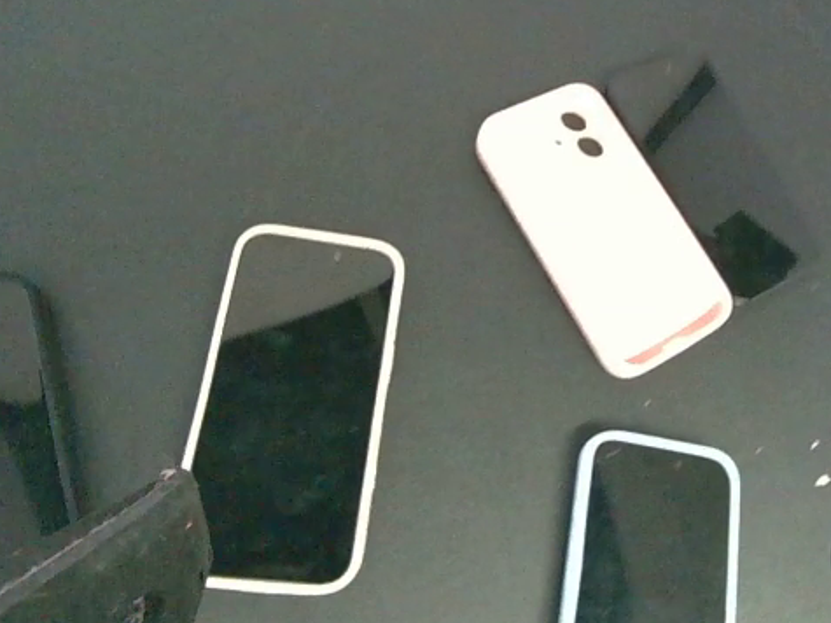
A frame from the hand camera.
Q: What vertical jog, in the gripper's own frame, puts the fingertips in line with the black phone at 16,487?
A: 11.0 centimeters down
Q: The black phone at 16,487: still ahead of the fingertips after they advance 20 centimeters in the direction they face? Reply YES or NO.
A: NO
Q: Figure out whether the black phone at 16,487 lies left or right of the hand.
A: left
